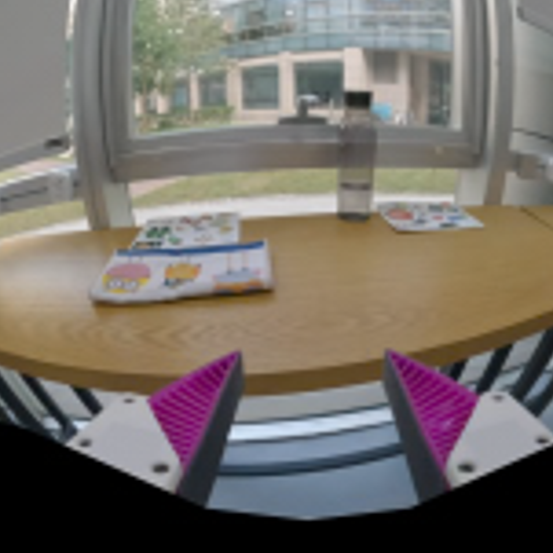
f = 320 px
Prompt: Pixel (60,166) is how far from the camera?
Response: 62.5 centimeters

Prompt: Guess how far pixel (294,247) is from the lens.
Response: 53.8 centimeters

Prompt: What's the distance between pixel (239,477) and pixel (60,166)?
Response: 107.1 centimeters

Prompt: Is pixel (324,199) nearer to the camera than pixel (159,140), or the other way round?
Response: pixel (159,140)

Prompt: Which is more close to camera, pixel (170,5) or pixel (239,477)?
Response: pixel (170,5)

